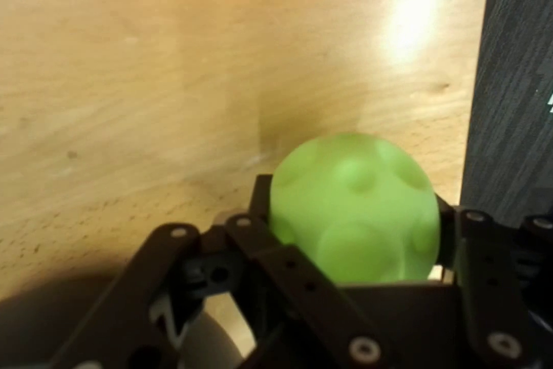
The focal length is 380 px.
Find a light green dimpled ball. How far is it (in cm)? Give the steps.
Pixel: (359, 204)
Endpoints: (270, 208), (438, 208)
Apparent span = 438 − 270 = 168 px
Real span ≈ 5.8 cm
Distance from the camera = focal length × real span / apparent span = 380 × 5.8 / 168 = 13.1 cm
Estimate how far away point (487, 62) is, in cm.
99.5
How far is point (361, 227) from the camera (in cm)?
12.0
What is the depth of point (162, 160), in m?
0.164
